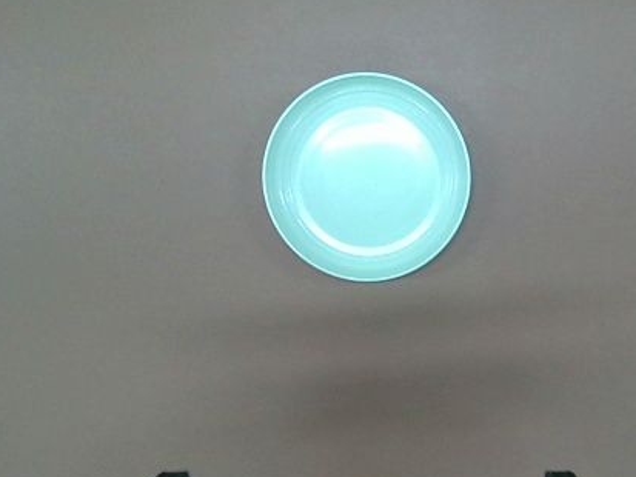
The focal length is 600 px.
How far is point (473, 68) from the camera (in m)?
0.579
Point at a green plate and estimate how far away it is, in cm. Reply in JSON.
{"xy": [365, 168], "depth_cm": 58.5}
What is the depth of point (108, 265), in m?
0.602
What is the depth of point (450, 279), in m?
0.607
